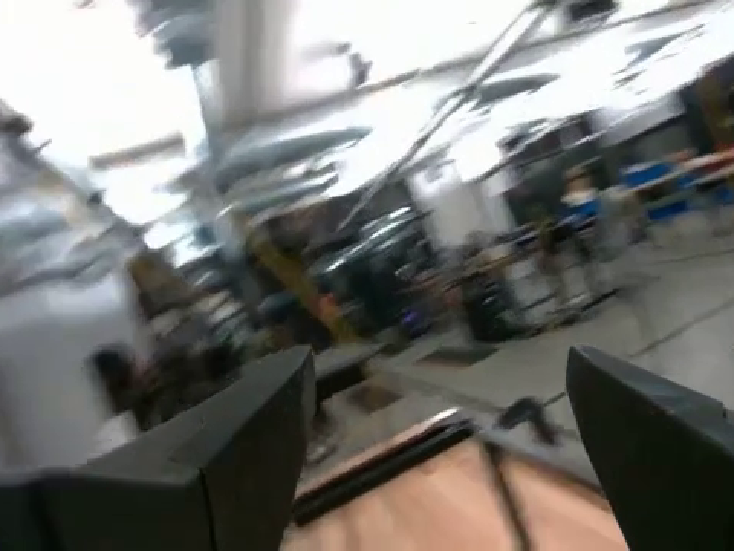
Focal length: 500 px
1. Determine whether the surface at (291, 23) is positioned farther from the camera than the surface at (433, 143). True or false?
false
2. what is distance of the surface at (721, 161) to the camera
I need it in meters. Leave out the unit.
2.46
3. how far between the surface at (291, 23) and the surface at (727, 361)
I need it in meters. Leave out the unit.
3.54
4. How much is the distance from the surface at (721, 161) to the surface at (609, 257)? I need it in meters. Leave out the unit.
2.58
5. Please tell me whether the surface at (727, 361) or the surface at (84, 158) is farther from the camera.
surface at (84, 158)
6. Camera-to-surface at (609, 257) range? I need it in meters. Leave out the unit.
4.93
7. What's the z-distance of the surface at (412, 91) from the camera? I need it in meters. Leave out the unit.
4.76
